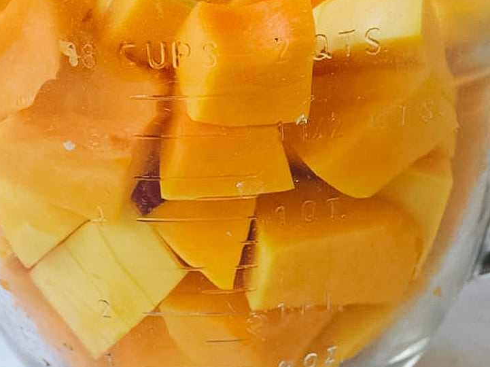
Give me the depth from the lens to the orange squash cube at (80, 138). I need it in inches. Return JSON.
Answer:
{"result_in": 23}
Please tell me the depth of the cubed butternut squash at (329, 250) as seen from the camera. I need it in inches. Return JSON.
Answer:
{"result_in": 24}
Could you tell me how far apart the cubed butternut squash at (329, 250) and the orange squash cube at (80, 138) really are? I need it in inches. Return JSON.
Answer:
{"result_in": 3}
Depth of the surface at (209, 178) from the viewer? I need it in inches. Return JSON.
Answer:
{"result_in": 23}
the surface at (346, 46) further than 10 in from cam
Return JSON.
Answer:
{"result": true}
